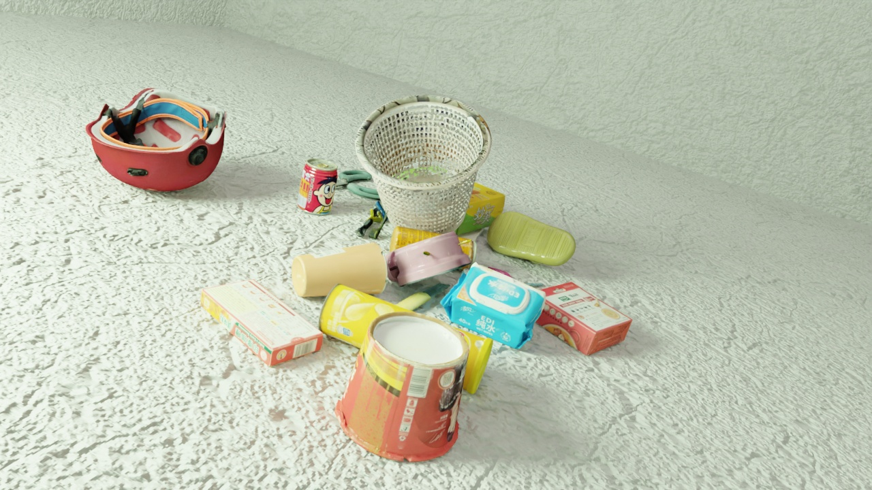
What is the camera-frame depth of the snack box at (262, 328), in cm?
78.4
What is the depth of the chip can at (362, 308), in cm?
78.6
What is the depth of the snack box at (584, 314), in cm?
99.6
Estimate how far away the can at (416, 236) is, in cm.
109.2
